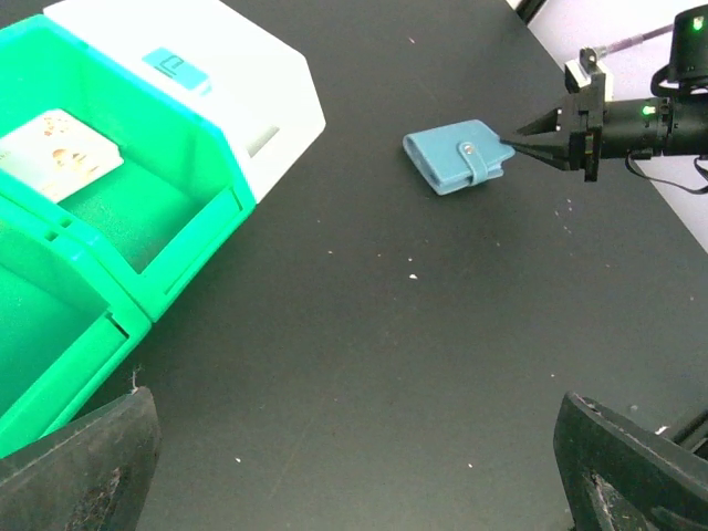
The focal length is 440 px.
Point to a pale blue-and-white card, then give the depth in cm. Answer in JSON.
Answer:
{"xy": [55, 155], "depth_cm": 30.3}

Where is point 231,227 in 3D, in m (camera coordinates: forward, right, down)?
(0.307, -0.087, -0.030)

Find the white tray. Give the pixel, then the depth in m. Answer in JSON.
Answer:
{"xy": [267, 101], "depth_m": 0.394}

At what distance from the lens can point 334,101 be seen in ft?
1.55

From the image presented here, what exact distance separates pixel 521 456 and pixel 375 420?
12.9 cm

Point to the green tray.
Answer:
(166,238)

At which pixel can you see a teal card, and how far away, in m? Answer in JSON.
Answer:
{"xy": [178, 69], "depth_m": 0.387}

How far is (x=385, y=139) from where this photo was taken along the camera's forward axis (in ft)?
1.54

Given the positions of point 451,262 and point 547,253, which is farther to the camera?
point 547,253

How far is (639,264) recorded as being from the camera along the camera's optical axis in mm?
534

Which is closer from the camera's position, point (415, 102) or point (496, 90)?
point (415, 102)

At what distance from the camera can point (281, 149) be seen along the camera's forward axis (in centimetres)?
34.5

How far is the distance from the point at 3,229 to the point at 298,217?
0.21m

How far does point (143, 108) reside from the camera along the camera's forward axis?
0.967 ft

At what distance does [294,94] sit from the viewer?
0.38 metres

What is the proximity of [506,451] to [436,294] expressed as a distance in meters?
0.14

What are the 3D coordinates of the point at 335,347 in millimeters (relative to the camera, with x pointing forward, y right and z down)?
(332, -15, 60)

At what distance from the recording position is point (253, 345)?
12.22 inches

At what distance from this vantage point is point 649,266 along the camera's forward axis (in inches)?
21.28

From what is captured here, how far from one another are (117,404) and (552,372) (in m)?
0.40

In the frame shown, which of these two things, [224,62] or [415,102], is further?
[415,102]
